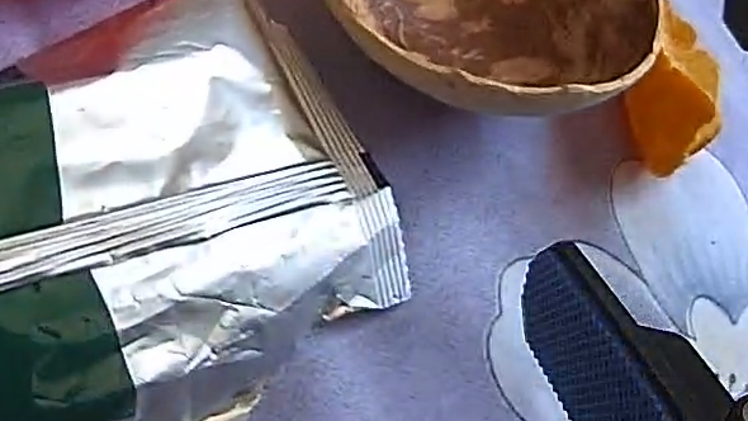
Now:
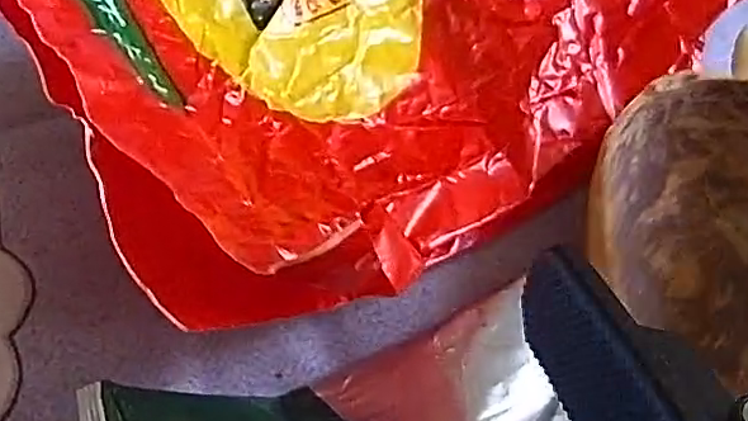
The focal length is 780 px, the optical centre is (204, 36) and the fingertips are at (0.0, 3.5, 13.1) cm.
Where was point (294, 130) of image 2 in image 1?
out of view
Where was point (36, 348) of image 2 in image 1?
out of view
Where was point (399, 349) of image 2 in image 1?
[86, 32]
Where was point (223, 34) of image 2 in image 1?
out of view
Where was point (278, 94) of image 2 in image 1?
out of view
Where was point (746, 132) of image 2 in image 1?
out of view
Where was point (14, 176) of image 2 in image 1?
out of view
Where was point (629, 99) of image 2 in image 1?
out of view
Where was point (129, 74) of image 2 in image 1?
out of view
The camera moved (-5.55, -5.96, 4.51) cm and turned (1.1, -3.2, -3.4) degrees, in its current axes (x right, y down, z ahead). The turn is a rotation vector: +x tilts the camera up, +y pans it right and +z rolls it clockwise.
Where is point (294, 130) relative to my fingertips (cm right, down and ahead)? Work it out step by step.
Same point in image 1: out of view, so can't triangulate
Depth: about 15.1 cm
Right of the camera = (x - centre x) * depth / focal length = (294 - 204) * 15.1 / 780 = 1.7 cm
Down from the camera = (y - centre y) * depth / focal length = (130 - 36) * 15.1 / 780 = 1.8 cm
Offset = (right, down, depth) - fingertips = (1.7, 1.8, 15.1) - (0.0, 3.5, 13.1) = (1.7, -1.7, 2.0) cm
Between the fingers? no
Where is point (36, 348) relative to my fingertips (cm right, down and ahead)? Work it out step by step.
Same point in image 1: out of view, so can't triangulate
Depth: about 13.6 cm
Right of the camera: about -3.2 cm
Down from the camera: about 5.9 cm
Offset = (right, down, depth) - fingertips = (-3.2, 5.9, 13.6) - (0.0, 3.5, 13.1) = (-3.2, 2.4, 0.5) cm
Between the fingers? no
